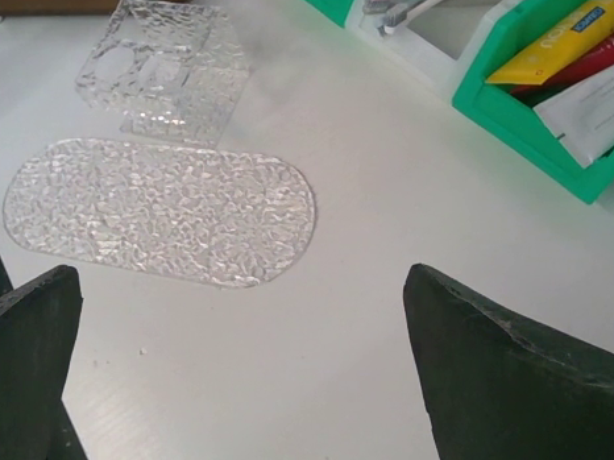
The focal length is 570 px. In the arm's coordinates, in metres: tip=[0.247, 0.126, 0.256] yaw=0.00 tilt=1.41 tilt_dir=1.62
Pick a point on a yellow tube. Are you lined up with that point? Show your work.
Yellow tube: pixel (590, 24)
Where the gripper would land, going straight down: (358, 423)
Gap right in the image ≈ 0.190 m
Gap up in the image ≈ 0.243 m
Image right, in the arm's axes = (cos(yaw), sin(yaw)) = (cos(0.00), sin(0.00)) = (1.000, 0.000)
Image up, in the arm's axes = (-sin(yaw), cos(yaw)) = (0.000, 1.000)
Move = gap right × image right + gap up × image up = 0.190 × (1.000, 0.000) + 0.243 × (0.000, 1.000) = (0.190, 0.243) m
New position = tip + move = (0.247, 0.126) + (0.190, 0.243) = (0.437, 0.369) m
Distance to move = √(0.190² + 0.243²) = 0.308 m
Lined up (within 0.02 m)? 0.308 ≥ 0.02, so no
